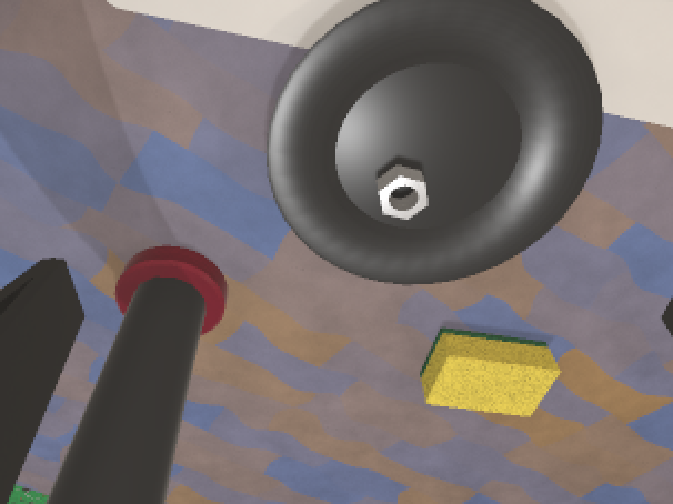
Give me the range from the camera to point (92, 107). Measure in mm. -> Close to 331 millimetres.
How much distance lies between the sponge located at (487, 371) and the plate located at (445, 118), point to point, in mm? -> My estimate is 229 millimetres.
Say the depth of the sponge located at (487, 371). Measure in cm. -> Somewhere near 45.6 centimetres.
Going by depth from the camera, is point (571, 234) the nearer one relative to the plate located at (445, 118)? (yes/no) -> No.
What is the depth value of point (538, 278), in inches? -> Estimated at 17.3 inches.
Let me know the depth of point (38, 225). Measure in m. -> 0.388 metres from the camera.
